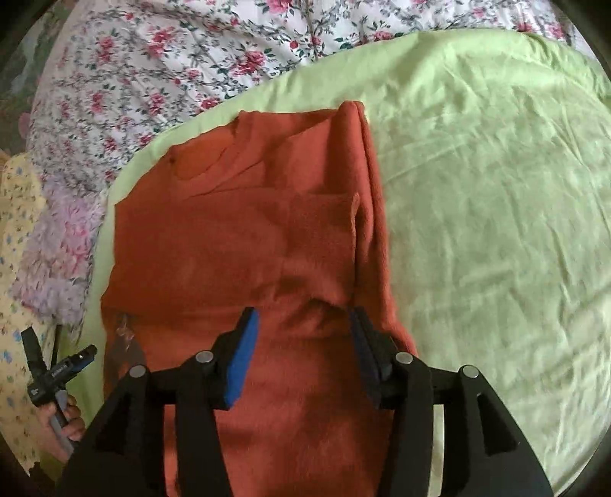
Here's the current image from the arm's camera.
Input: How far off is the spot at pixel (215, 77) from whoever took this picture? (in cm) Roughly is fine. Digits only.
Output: 25
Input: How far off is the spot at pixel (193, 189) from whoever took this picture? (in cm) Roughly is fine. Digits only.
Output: 28
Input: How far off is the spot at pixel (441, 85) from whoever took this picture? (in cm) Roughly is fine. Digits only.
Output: 17
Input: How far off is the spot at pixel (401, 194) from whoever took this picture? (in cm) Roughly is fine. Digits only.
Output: 18
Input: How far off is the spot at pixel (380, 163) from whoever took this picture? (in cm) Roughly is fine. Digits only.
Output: 19
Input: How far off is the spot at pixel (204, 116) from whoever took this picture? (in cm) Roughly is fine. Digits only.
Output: 30
